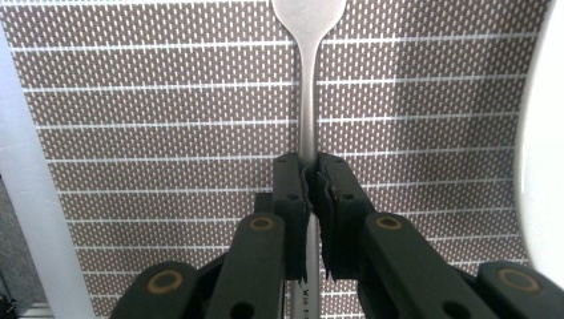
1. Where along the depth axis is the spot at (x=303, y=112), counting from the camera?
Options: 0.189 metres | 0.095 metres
0.095 metres
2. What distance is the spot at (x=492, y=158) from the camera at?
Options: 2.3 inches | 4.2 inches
4.2 inches
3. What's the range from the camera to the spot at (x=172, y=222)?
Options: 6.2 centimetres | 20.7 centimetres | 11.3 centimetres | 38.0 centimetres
11.3 centimetres
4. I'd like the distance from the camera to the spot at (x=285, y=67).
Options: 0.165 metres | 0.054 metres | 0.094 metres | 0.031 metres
0.094 metres
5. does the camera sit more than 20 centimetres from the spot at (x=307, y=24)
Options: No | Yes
No
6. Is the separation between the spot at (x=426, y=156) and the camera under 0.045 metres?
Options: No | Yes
No
